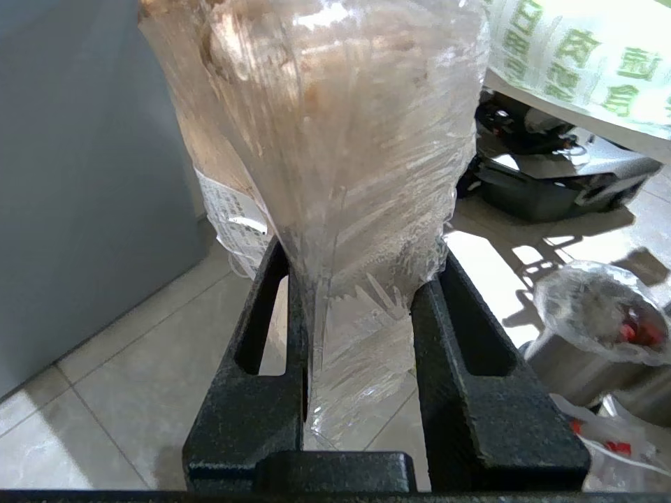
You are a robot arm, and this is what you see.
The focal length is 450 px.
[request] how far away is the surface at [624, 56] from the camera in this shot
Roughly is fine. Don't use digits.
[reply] thirty-four centimetres
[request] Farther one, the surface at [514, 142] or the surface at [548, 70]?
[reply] the surface at [514, 142]
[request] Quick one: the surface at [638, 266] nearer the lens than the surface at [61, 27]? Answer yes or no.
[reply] no
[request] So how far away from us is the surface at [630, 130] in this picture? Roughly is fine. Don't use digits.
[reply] forty centimetres
